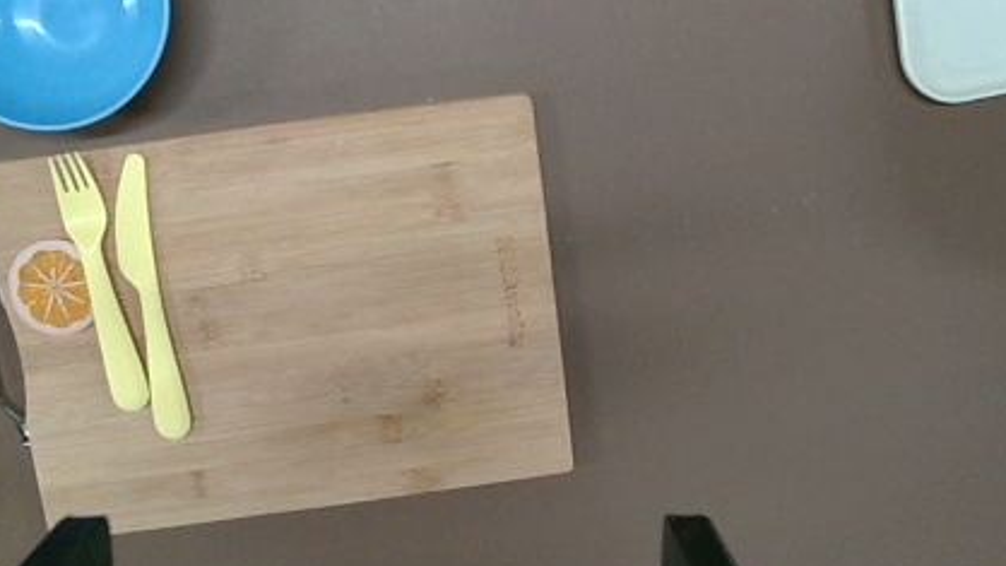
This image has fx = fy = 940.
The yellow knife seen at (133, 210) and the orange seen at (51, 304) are 76 millimetres apart.
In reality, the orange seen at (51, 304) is 43 millimetres wide.
